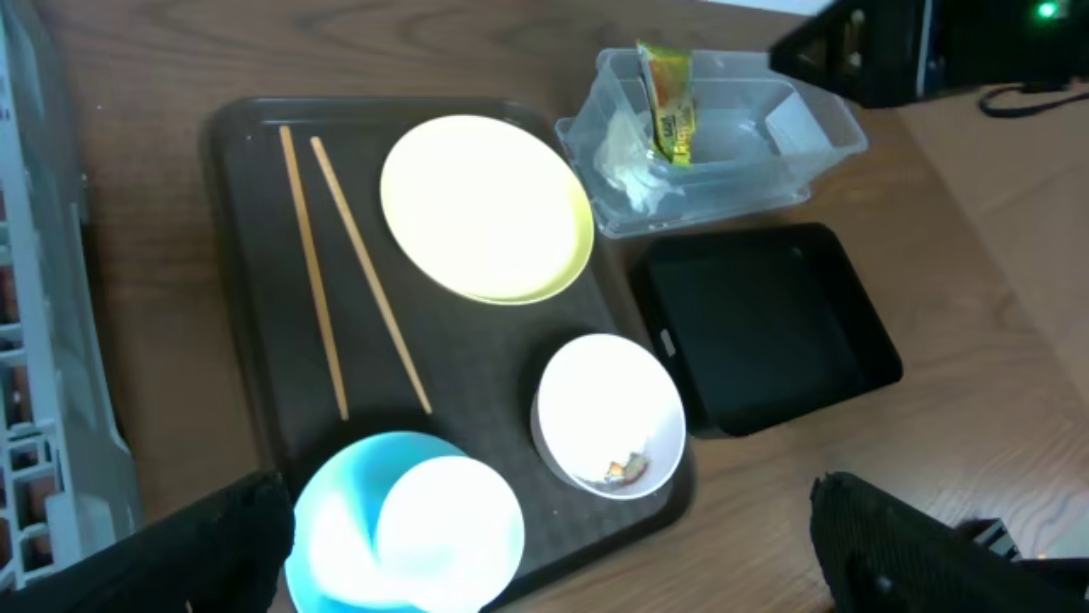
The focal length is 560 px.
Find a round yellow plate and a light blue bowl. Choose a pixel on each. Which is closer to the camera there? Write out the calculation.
Round yellow plate: at (485, 205), depth ≈ 47.9 cm
Light blue bowl: at (330, 569), depth ≈ 32.6 cm
Comparison: 32.6 < 47.9
Answer: light blue bowl
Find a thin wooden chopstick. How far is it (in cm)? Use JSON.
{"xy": [315, 142], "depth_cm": 43.9}
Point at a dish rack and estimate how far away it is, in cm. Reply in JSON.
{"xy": [70, 494], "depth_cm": 21.9}
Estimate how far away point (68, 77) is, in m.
0.39
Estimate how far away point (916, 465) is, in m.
0.57
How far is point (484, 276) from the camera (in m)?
0.45
